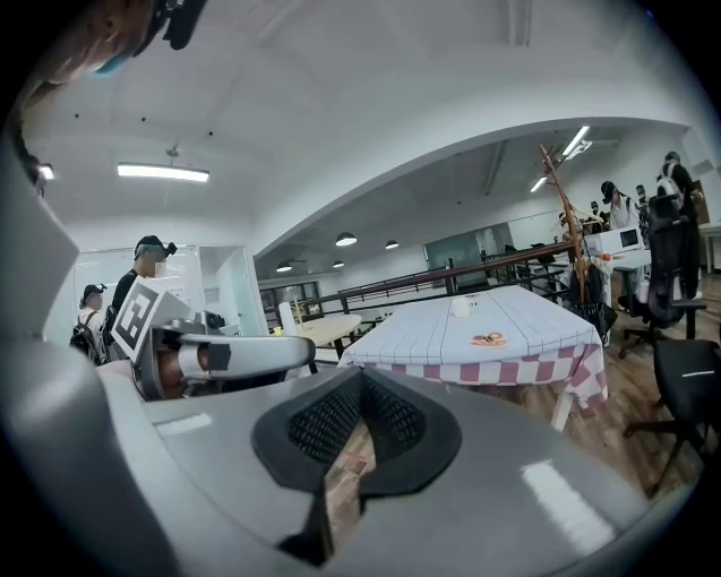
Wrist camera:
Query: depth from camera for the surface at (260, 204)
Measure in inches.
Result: 81.7 inches
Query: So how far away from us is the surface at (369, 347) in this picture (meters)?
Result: 0.742 meters
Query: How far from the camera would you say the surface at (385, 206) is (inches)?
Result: 140.9 inches
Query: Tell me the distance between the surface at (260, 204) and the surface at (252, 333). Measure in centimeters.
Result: 188.5 centimeters
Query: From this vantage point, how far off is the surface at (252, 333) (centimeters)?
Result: 230.2 centimeters
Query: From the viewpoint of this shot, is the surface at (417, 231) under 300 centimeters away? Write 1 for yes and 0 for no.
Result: 0
